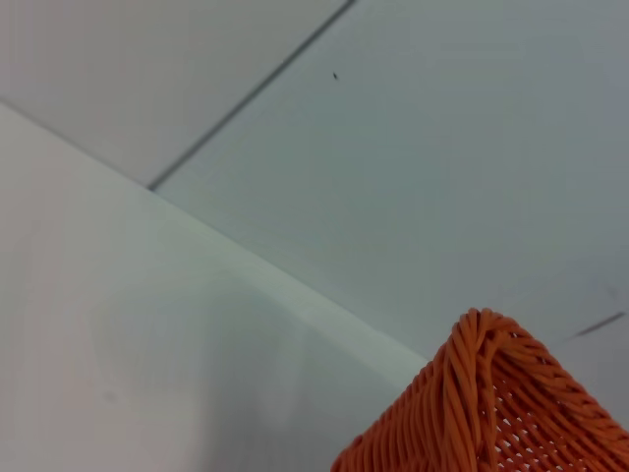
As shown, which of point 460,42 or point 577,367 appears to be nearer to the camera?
point 460,42

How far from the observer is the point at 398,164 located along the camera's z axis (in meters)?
0.37

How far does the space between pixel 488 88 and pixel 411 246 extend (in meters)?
0.13

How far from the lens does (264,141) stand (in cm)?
35.7

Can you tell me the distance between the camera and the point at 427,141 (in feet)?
1.19

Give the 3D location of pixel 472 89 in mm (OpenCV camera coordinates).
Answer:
(93, -84, 340)

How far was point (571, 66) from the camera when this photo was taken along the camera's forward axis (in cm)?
33.3

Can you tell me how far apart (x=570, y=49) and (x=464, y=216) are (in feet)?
0.41

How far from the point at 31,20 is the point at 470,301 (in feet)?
1.16

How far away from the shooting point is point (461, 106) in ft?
1.14

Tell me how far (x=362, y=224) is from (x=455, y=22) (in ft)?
0.48

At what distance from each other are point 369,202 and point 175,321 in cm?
14.4

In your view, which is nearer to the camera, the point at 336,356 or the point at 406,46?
the point at 406,46

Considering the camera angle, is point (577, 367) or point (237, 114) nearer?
point (237, 114)

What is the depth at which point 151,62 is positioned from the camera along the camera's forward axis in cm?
33.6

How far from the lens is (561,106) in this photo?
0.35m

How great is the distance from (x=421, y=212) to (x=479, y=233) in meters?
0.05

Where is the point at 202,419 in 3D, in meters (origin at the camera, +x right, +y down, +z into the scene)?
(-0.057, 0.099, 0.329)

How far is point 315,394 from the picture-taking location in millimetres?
403

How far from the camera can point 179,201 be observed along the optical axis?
39.3 centimetres

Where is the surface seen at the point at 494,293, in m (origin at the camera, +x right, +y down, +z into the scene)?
(0.146, 0.043, 0.469)
